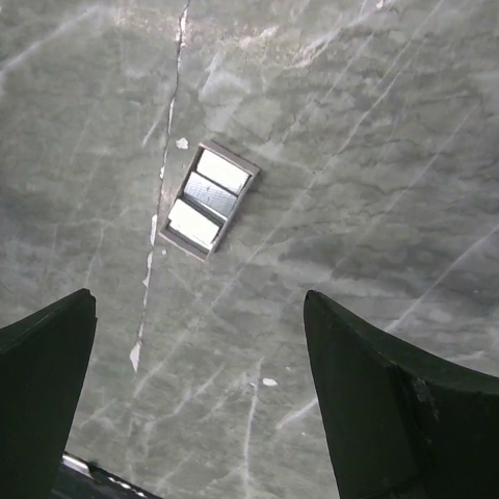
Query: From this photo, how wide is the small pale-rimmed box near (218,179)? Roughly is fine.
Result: approx. 3 centimetres
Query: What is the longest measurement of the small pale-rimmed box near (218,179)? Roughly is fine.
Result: approx. 6 centimetres
